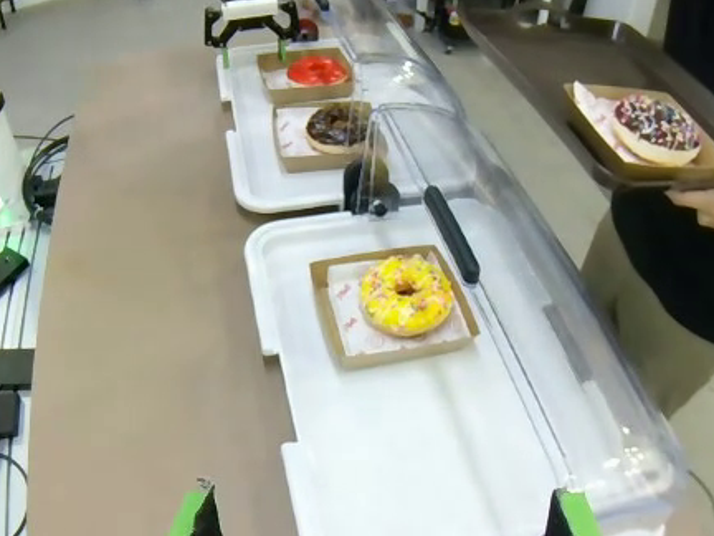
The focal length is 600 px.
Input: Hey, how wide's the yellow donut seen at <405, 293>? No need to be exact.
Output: About 9 centimeters across.
